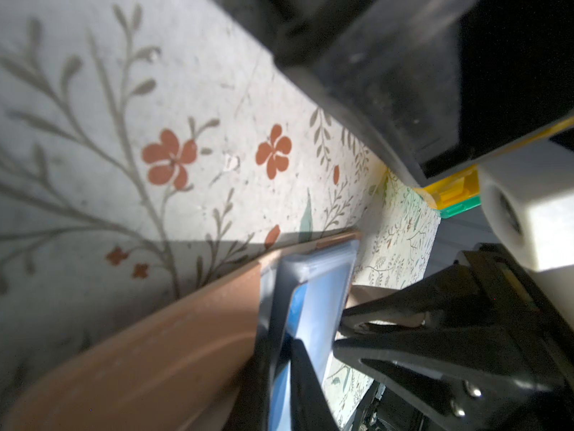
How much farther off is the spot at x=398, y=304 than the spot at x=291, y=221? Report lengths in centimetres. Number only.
4

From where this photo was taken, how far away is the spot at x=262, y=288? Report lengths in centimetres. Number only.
9

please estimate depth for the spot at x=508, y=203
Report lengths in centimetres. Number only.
9

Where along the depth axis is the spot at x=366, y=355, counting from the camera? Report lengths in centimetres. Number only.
13

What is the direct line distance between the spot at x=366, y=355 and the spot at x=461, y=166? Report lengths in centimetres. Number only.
10

